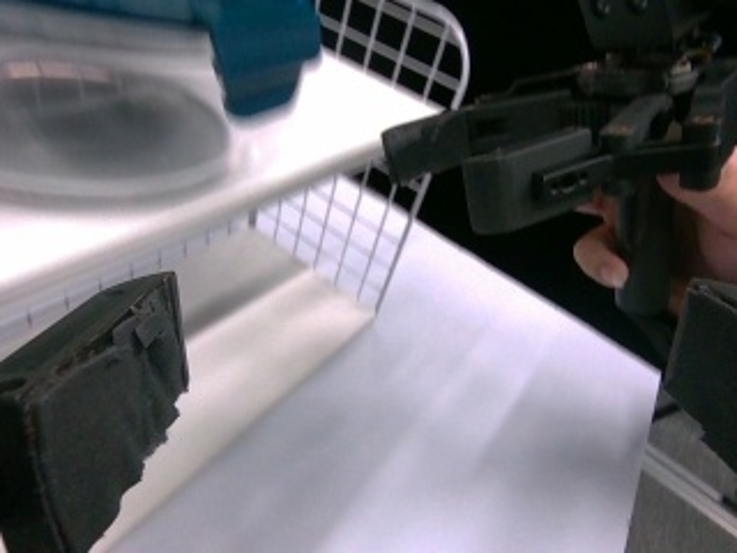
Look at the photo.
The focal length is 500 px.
Nearer to camera: pixel (427, 123), or the teal lid clip near (254, 44)?
A) the teal lid clip near (254, 44) B) pixel (427, 123)
A
What's the camera's distance to pixel (616, 372)?
A) 31.3 inches B) 19.4 inches
B
How far away does pixel (84, 192) sit from the point where this was shot?
A) 6.1 inches B) 15.8 inches C) 9.8 inches D) 3.8 inches
A
Please give distance of pixel (685, 397) from the teal lid clip near (254, 44).
A) 2.5 inches B) 5.2 inches
B
Tell me the distance from the camera to pixel (685, 397).
A) 2.0 inches B) 3.3 inches
B
Depth estimate for pixel (507, 58), please.
A) 21.1 inches B) 42.6 inches
B
